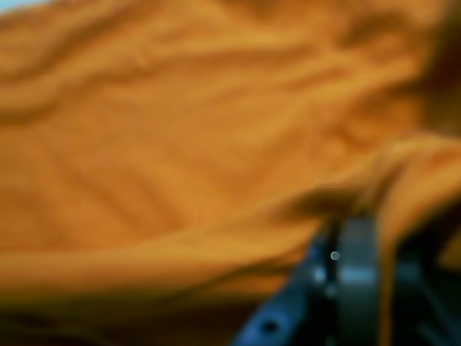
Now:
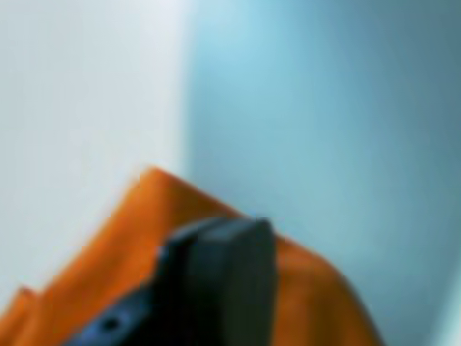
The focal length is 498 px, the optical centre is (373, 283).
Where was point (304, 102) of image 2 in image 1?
out of view
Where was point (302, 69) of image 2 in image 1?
out of view
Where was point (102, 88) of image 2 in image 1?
out of view
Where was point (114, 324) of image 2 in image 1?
on the gripper
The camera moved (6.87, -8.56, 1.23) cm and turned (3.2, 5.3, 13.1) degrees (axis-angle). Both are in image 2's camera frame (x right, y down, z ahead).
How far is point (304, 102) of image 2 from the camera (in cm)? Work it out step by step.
Match in image 1: out of view, so can't triangulate
Depth ≈ 23.5 cm
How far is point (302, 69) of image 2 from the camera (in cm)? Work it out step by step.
Match in image 1: out of view, so can't triangulate
Depth ≈ 24.0 cm
